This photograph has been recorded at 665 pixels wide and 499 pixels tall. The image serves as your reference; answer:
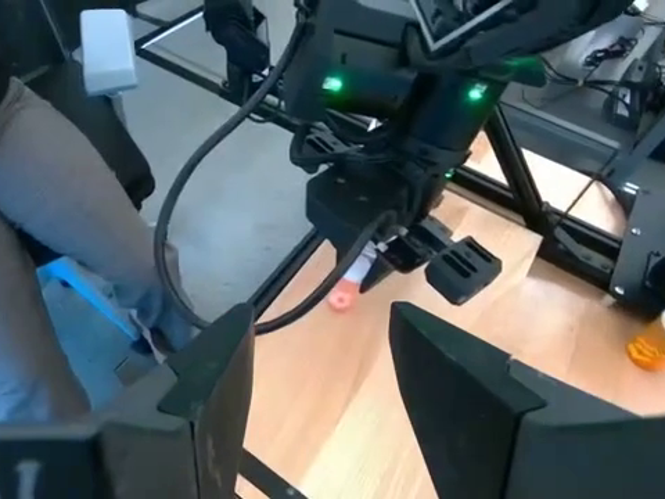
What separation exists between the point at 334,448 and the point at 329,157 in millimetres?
230

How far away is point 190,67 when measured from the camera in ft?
7.13

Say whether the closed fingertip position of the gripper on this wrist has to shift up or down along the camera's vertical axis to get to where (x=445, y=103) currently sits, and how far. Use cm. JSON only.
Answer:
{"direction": "up", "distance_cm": 10.6}

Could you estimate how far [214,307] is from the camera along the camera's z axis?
4.618 feet

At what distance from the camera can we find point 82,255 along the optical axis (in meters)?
0.79

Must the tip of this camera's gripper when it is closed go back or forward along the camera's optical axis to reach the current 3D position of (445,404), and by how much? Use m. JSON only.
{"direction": "back", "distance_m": 0.024}

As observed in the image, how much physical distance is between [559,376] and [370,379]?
0.695ft

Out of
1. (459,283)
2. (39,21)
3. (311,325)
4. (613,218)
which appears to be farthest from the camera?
(39,21)

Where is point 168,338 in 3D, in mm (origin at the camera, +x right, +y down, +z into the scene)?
(-439, 239, 1160)

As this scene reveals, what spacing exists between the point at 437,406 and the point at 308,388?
12.49 inches

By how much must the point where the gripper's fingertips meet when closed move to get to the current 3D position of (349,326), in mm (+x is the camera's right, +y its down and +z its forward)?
(15, 56, 323)

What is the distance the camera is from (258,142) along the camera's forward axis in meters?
1.92

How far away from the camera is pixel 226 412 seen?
0.07 m

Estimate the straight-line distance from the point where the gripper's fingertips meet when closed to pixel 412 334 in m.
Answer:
0.02

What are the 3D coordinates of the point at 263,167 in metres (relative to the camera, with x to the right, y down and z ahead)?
(-0.286, -0.338, 1.824)

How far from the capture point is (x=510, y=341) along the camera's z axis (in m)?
0.50

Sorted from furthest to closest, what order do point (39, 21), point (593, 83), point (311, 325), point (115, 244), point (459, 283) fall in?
point (593, 83) > point (39, 21) > point (115, 244) > point (311, 325) > point (459, 283)

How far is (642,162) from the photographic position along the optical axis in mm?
2254

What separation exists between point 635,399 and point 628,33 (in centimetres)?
279.7

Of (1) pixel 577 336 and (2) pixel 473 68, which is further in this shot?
(1) pixel 577 336

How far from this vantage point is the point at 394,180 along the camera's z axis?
30.5 cm

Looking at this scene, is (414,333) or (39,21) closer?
(414,333)

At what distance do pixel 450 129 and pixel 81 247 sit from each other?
722 millimetres

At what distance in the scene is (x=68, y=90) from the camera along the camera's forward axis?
985 mm

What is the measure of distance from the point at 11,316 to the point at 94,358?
0.59m

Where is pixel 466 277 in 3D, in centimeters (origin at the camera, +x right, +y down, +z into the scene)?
(9.0, 1.9, 31.5)

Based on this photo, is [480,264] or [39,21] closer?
[480,264]
